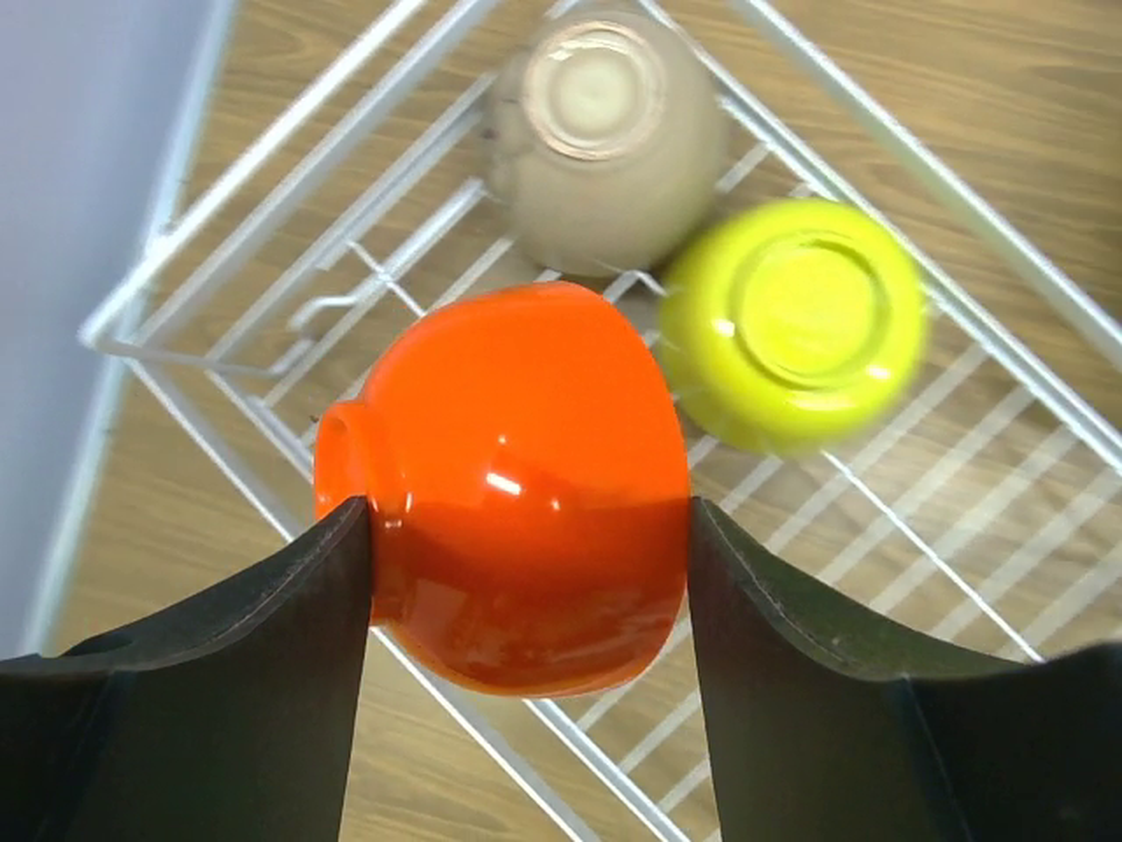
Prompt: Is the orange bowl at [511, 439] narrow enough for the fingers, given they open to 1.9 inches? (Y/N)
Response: N

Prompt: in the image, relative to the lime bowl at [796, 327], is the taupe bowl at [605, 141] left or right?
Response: left

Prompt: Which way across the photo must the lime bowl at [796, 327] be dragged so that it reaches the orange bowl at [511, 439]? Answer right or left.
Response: left

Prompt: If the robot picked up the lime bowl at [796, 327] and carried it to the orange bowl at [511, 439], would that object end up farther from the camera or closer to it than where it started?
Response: closer

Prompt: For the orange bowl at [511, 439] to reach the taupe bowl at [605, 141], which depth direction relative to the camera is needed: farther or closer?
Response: farther

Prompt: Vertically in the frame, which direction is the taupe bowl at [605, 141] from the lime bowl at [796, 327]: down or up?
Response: up

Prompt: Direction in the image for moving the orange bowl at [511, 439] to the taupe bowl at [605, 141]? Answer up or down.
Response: up

